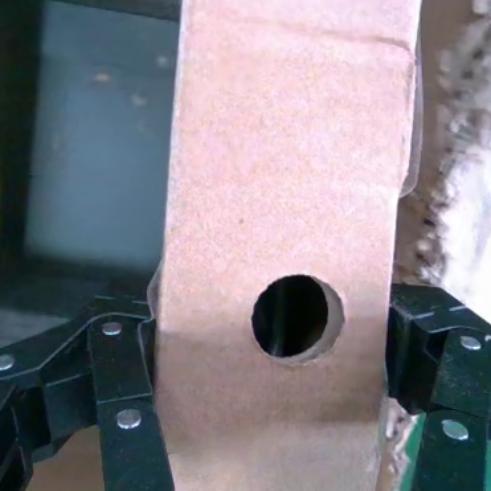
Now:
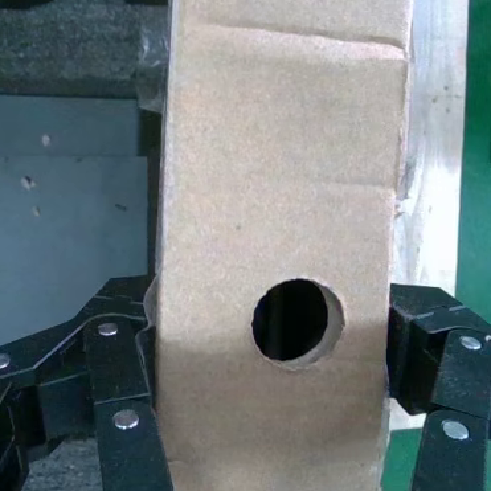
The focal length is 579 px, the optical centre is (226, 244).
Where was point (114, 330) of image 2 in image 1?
on the gripper
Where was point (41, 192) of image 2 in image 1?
[150, 110]
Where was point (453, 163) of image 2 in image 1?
out of view
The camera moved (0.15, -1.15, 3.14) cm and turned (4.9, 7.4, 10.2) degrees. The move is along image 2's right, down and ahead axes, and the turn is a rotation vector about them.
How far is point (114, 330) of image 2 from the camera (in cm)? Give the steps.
Same point in image 1: it moves with the camera, so can't triangulate
Estimated depth ≈ 11.7 cm
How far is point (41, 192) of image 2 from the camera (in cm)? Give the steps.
Same point in image 1: (150, 110)
Lens distortion: small
Without the rotation = (150, 110) rotated by (-4.9, -7.4, -10.2) degrees = (56, 180)
Shift in x = 56 − 41 = 15 px
Pixels from centre = 56 − 226 = -170 px
Depth = (focal length × move right − pixels from centre × move ahead) ÷ shift = (579 × 0.15 − (-170) × 3.14) ÷ 15 = (86.85 − (-533.8)) ÷ 15 = 620.65 ÷ 15 = 41.4 cm
